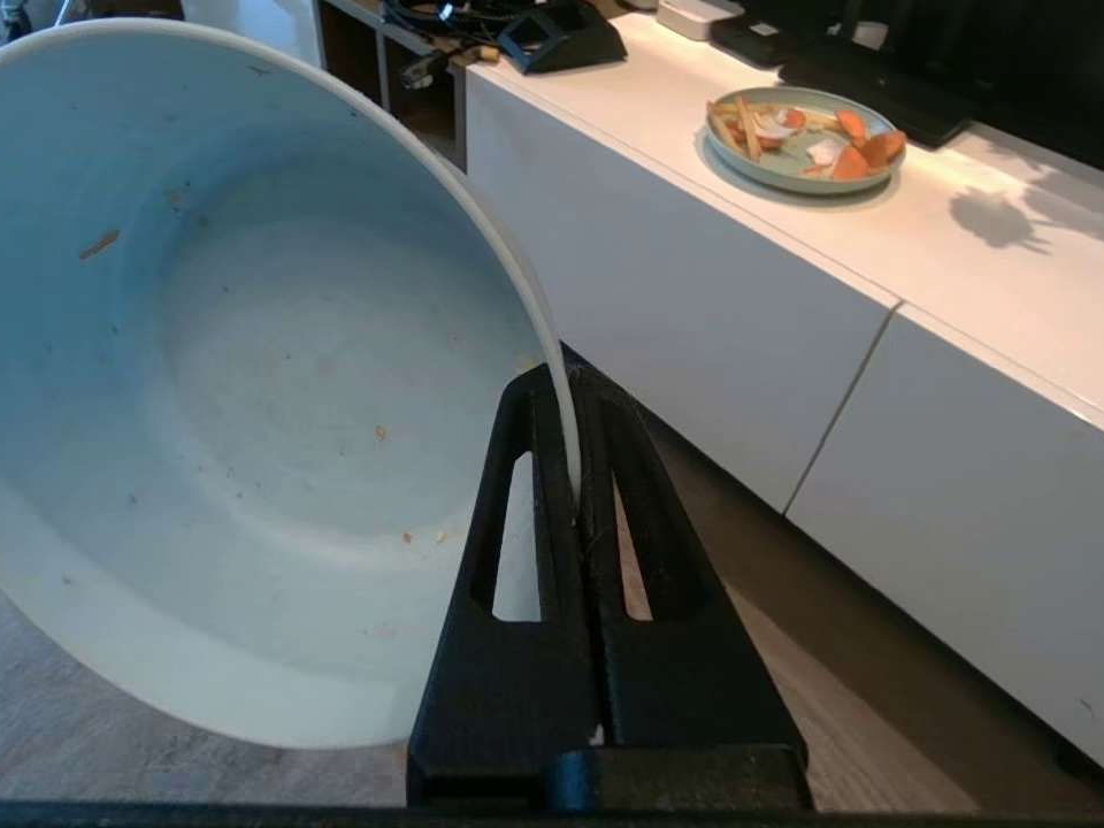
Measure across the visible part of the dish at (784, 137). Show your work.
Actual size ≈ 19.4 cm
Opposite edges: (708, 127), (904, 155)
Apparent size = √((904 − 708)² + (155 − 127)²) = 198 px
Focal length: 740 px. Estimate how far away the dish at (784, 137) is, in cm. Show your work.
Distance from the camera = focal length × actual size ÷ apparent size = 740 × 19.4 ÷ 198 = 72.5 cm
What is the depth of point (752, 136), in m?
0.77
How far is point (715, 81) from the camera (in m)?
0.88
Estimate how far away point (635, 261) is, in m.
0.83
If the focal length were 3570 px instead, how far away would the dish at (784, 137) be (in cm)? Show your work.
Distance from the camera = focal length × actual size ÷ apparent size = 3570 × 19.4 ÷ 198 = 349.8 cm
